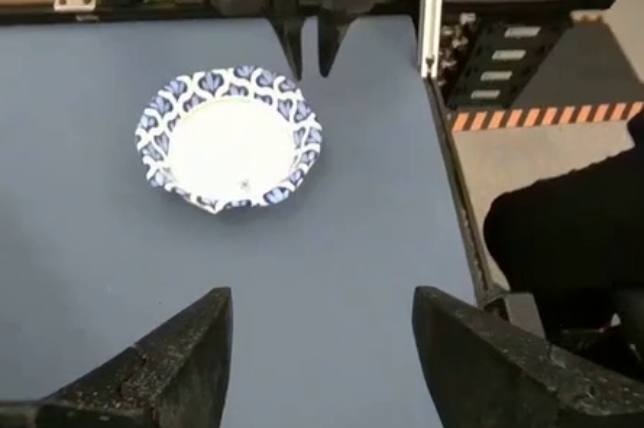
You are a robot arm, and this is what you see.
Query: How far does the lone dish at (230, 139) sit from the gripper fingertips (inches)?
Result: 16.6 inches
